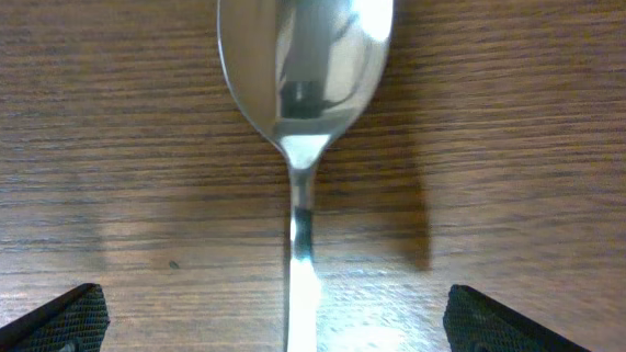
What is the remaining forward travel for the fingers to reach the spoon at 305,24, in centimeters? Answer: About 1.6 centimeters
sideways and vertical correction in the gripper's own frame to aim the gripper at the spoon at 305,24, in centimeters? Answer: 0.8 centimeters to the right / 6.8 centimeters up
